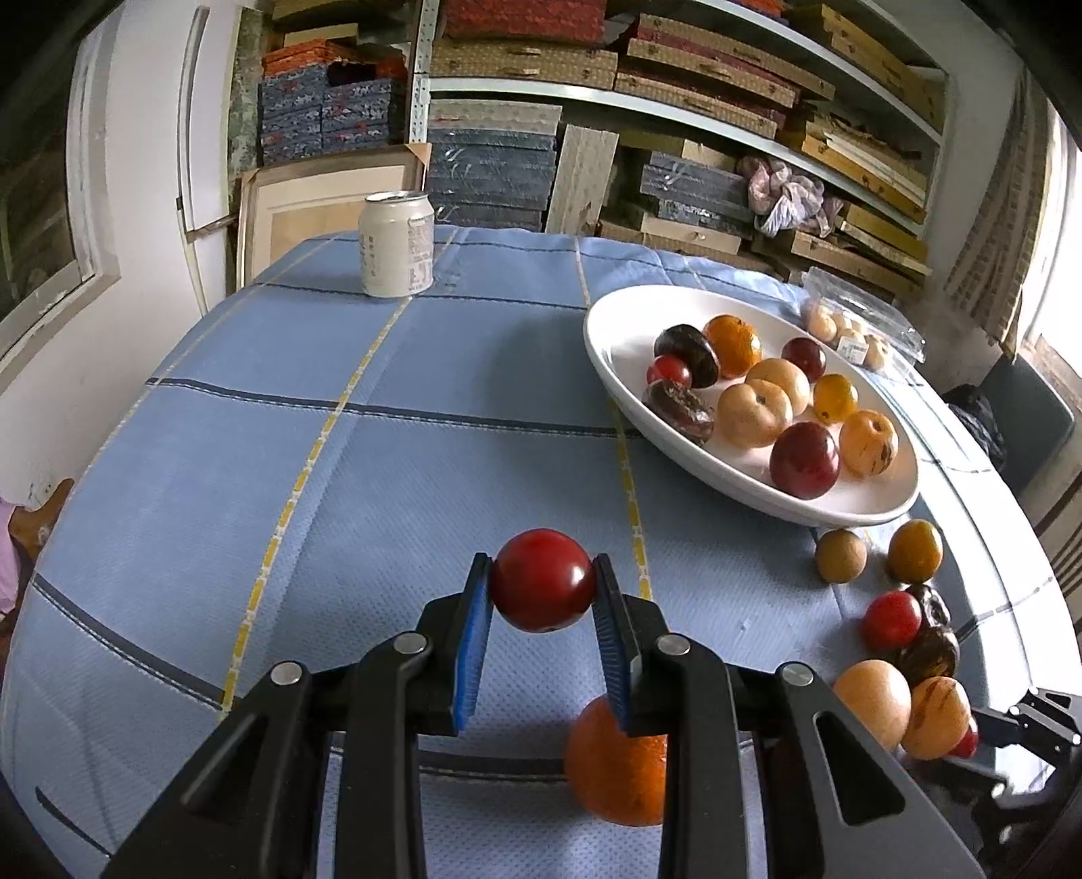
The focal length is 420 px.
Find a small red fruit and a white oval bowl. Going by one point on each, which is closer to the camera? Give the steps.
Small red fruit: pixel (542, 580), depth: about 10.5 cm
White oval bowl: pixel (671, 438), depth: about 17.4 cm
Depths: 10.5 < 17.4
Closer: small red fruit
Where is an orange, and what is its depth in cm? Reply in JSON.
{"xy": [616, 765], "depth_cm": 8.1}
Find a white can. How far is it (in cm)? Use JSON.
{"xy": [396, 245], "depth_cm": 28.1}
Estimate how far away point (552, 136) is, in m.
0.947
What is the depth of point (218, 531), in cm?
14.3
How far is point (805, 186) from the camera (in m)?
0.936
